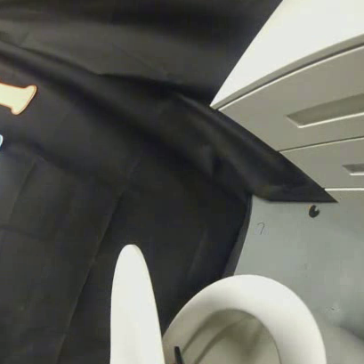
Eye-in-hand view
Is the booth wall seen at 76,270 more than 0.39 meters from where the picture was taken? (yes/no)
Yes
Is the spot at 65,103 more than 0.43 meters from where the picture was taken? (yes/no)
Yes
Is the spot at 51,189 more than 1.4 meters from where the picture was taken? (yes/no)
No
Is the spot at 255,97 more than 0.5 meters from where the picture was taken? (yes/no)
No
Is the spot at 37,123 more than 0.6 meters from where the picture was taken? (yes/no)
Yes
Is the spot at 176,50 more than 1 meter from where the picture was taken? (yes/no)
No
